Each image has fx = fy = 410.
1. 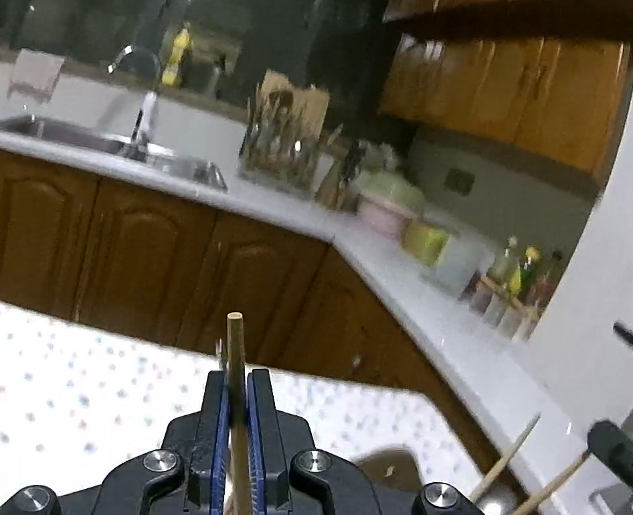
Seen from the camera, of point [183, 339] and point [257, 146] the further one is point [257, 146].
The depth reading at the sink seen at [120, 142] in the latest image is 136 cm.
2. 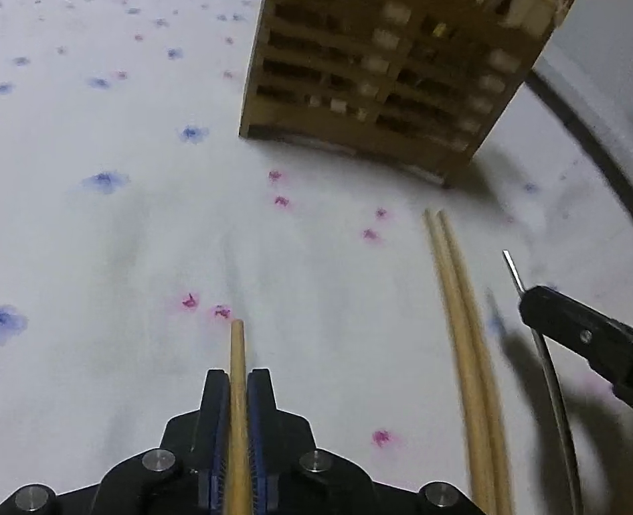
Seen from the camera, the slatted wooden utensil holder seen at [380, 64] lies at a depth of 19 cm.
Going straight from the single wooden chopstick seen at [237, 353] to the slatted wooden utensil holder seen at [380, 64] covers 15 cm.
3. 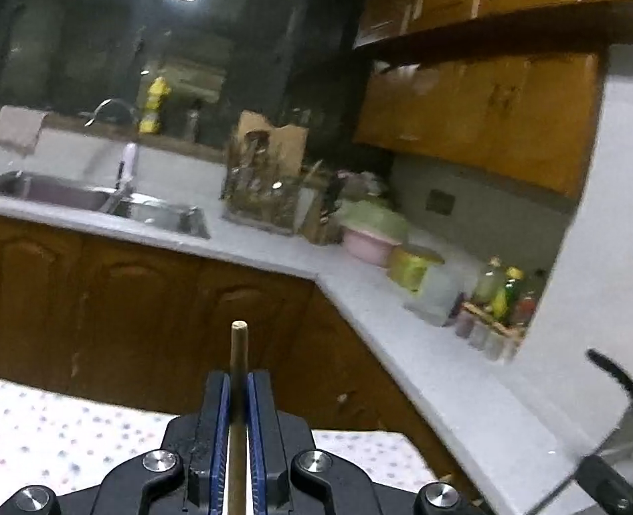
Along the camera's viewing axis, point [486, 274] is 125 cm out.
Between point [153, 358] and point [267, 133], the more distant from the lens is point [267, 133].
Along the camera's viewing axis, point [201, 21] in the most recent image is 160 cm out.
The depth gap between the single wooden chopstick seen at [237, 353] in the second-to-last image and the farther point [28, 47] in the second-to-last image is 8 cm.
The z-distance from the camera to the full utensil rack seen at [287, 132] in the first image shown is 148 cm.
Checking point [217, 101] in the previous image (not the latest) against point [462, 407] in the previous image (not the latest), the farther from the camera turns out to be point [217, 101] in the previous image (not the latest).
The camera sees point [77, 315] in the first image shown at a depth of 113 cm.
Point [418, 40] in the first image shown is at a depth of 161 cm.
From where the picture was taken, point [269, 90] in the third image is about 178 cm away.
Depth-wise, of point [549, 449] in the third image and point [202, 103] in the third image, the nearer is point [549, 449] in the third image.
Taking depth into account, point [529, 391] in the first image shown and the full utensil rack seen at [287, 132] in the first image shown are 117 cm apart.
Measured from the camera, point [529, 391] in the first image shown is 74 cm away.
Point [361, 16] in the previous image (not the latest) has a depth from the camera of 17 cm.
